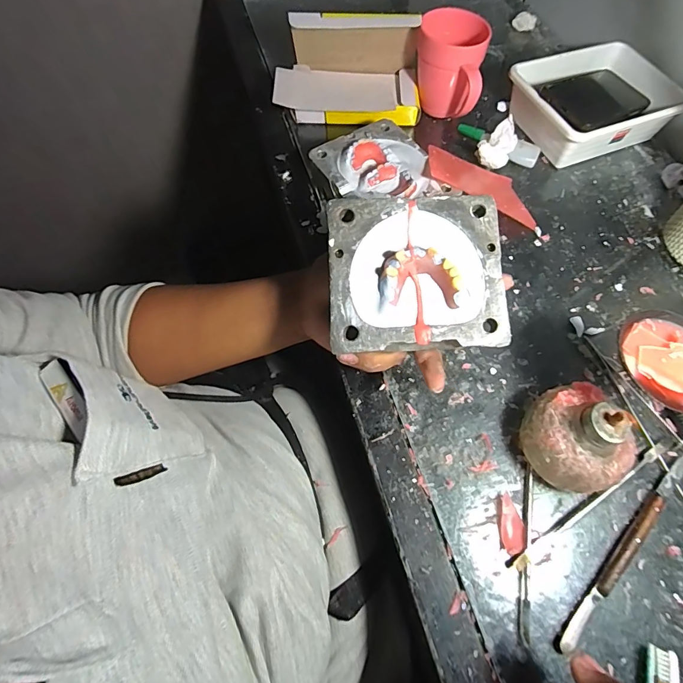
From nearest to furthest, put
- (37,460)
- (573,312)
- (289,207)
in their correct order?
(37,460) < (573,312) < (289,207)

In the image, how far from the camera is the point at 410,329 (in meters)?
0.29

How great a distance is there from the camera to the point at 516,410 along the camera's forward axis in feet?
1.13

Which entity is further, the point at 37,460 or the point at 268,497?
the point at 268,497

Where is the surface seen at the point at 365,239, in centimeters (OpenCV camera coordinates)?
(2.0, -7.7, 29.6)

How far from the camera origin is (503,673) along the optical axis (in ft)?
0.93

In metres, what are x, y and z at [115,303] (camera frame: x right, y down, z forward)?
(-0.204, -0.039, 0.406)

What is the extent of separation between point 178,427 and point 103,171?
78.5 centimetres

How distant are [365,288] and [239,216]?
0.79 meters

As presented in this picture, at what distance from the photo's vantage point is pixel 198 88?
0.78 meters

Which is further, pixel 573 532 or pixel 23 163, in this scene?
pixel 23 163

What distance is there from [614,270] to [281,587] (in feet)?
1.36

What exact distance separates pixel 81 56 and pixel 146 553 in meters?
0.82

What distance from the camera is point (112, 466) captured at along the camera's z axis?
25.4 centimetres

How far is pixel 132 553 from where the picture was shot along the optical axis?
0.835ft

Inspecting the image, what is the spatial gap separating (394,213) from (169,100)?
0.72m

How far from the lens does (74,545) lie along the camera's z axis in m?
0.23

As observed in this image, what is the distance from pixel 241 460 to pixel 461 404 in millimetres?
188

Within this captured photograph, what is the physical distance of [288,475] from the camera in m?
0.36

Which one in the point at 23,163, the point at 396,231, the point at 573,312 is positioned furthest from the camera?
the point at 23,163

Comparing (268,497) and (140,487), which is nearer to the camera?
(140,487)

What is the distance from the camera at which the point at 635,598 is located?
0.29m

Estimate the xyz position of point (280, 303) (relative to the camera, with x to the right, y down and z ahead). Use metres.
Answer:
(-0.050, -0.036, 0.368)
